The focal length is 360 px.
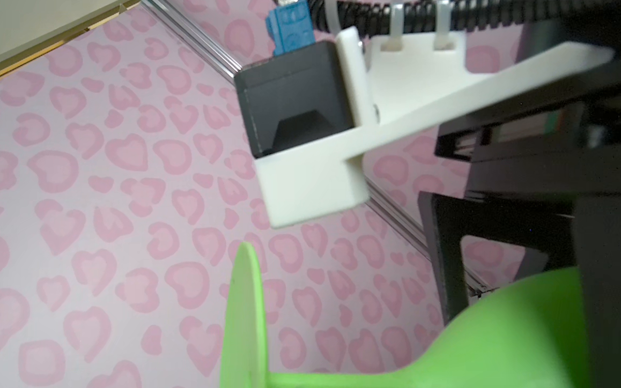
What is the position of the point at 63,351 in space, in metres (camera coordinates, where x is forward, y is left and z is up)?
(0.398, 0.311, -0.186)

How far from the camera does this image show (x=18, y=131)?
48.8 centimetres

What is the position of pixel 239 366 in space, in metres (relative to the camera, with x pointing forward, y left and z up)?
(0.098, 0.020, -0.046)

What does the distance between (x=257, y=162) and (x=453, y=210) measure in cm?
9.9

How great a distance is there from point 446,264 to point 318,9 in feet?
0.36

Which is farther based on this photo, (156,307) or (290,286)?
(290,286)

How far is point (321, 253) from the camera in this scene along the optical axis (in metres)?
0.70

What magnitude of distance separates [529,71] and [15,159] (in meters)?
0.61

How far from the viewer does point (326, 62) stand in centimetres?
10.2

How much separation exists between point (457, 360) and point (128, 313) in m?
0.47

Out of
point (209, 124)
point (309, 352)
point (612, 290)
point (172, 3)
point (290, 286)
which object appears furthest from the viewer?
point (172, 3)

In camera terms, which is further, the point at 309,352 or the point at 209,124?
the point at 209,124

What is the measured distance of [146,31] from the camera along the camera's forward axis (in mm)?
720

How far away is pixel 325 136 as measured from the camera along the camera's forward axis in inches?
4.01

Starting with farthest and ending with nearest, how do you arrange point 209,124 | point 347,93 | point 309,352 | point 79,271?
point 209,124, point 309,352, point 79,271, point 347,93

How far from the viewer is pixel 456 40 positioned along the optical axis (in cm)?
12.3

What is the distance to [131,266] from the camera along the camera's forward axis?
49.4cm

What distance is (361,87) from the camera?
0.334 ft

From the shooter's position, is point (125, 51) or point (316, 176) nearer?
point (316, 176)

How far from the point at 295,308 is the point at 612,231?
566 millimetres

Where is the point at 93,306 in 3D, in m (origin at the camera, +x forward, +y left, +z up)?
(0.441, 0.296, -0.144)

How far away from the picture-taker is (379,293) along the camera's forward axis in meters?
0.74
